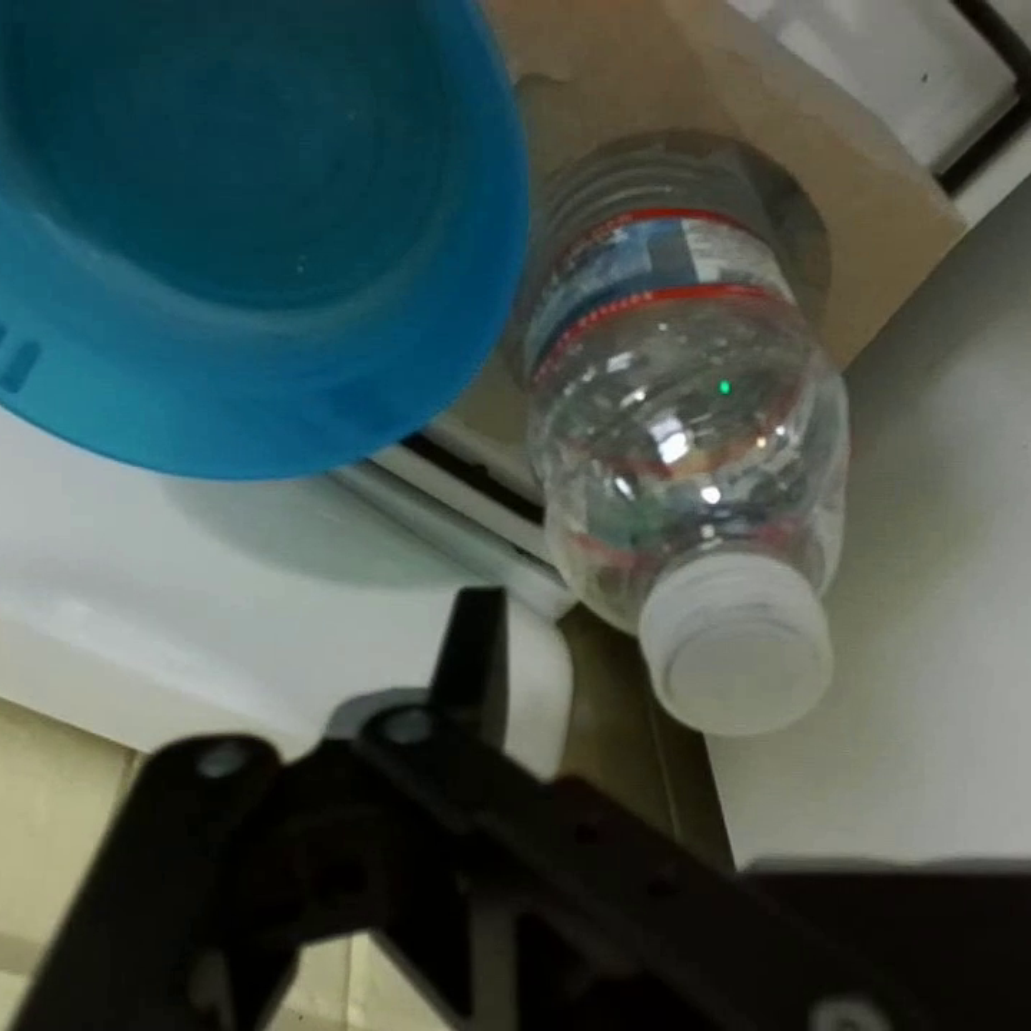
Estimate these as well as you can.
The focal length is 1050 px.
To centre the white cap seen at column 729, row 625, which direction would be productive to pan, left or right?
right
To tow the white cap seen at column 729, row 625 toward the nearer side edge of the picture, do you pull it left?
no
Would a line sliding down from the top of the photo reach the white cap seen at column 729, row 625 before the bottle seen at column 685, row 388?
no
